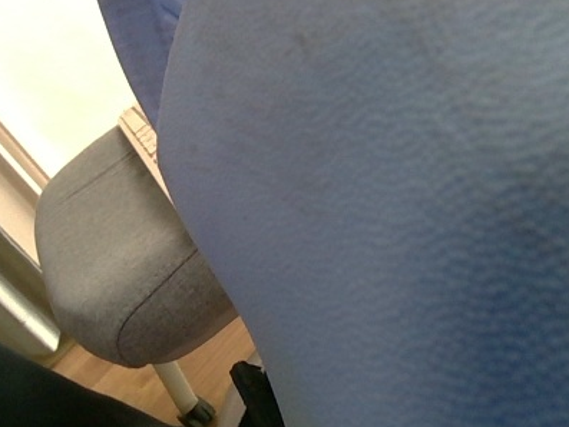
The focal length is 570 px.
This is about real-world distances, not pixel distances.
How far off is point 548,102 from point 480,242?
0.015 m

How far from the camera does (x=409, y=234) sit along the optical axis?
6.5cm

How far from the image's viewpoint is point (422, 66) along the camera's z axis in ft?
0.212

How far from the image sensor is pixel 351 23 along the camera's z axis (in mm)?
69

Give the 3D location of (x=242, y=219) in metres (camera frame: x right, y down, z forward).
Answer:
(-0.005, 0.001, 0.073)

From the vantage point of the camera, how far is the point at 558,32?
0.058 m

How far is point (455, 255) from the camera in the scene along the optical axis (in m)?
0.061

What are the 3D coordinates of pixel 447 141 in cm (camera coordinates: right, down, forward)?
(1.7, -0.8, 6.2)

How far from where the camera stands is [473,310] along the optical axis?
2.34 inches

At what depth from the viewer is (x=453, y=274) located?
0.200 feet

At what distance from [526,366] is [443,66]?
0.105 feet

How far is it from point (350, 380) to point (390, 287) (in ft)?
0.041

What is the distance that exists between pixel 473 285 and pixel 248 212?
2.8cm

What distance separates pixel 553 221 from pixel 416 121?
0.060 ft

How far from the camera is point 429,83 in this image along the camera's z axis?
0.064 meters

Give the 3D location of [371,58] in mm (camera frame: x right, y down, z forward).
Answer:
(10, -18, 68)

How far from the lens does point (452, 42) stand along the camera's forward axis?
0.205 ft
